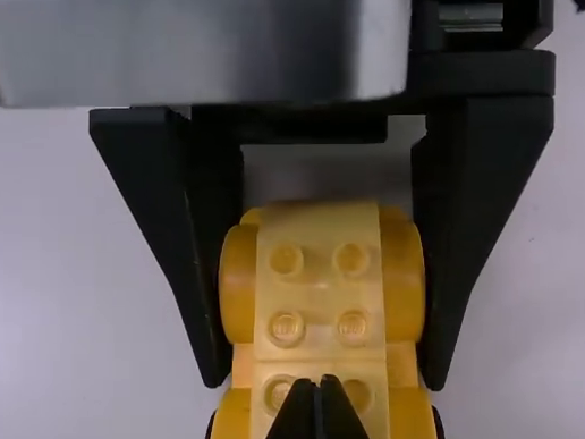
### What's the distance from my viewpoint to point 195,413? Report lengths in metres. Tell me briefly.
The distance from the camera to point 195,413 is 0.137 metres.

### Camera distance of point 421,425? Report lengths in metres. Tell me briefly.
In this image, the depth of point 421,425 is roughly 0.099 metres.

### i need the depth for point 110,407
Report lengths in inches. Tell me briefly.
In camera coordinates, point 110,407 has a depth of 5.5 inches.

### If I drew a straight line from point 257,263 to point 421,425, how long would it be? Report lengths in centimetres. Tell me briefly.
The real-world distance between point 257,263 and point 421,425 is approximately 5.3 centimetres.

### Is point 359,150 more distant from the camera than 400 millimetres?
No

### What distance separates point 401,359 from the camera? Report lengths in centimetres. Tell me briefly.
The range from the camera to point 401,359 is 10.7 centimetres.

